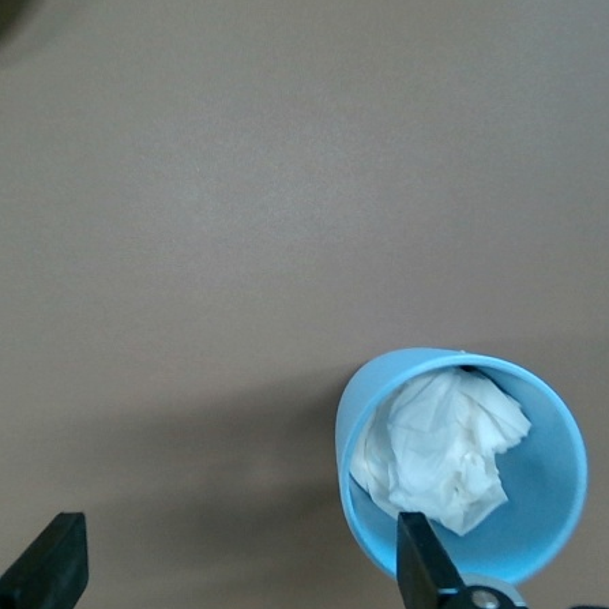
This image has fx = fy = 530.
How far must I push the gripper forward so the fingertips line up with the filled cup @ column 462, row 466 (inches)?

~1.5 in

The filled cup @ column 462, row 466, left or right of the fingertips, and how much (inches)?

3.2 in right

